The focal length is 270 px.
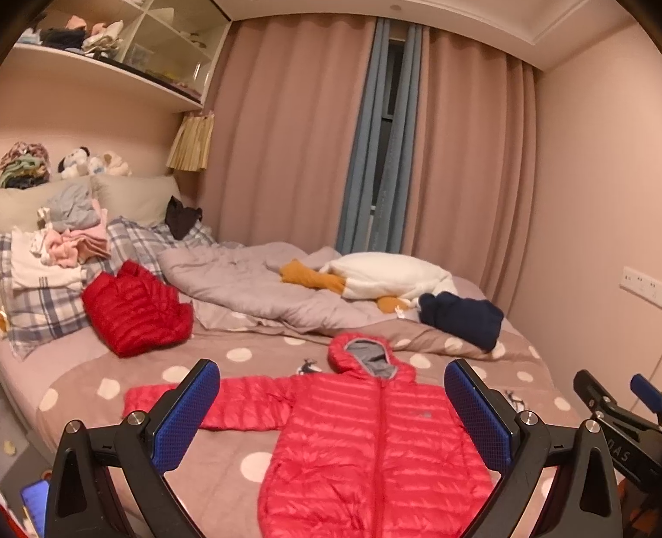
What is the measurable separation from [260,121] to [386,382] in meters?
1.67

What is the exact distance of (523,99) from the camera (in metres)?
1.20

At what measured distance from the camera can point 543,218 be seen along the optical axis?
126.5 centimetres

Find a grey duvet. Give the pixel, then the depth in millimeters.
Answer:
(266, 290), 996 millimeters

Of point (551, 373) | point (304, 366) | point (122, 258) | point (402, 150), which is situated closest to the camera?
point (304, 366)

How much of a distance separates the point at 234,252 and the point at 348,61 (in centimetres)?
142.2

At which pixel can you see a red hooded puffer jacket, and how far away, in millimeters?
(378, 446), 403 millimeters

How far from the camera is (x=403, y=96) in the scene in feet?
4.47

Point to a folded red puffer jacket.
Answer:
(136, 314)

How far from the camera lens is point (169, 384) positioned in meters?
0.47

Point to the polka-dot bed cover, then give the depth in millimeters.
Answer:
(231, 476), 311 millimeters

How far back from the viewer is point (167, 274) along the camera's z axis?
976mm

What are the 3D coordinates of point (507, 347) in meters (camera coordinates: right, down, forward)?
(0.647, 0.277, 0.791)

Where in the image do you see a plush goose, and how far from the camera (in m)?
[387,277], 1.004 m

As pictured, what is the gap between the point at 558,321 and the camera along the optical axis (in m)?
1.01

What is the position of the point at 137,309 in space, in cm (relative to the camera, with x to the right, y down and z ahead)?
(-55.1, 10.4, 60.8)

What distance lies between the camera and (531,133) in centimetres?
125.9

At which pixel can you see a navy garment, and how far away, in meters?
(462, 318), 0.824 meters

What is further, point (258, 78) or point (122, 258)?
point (258, 78)

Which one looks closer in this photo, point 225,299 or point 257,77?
point 225,299

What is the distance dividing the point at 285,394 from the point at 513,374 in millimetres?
734

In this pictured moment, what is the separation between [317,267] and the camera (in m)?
1.14

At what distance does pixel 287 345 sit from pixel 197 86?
1811 millimetres
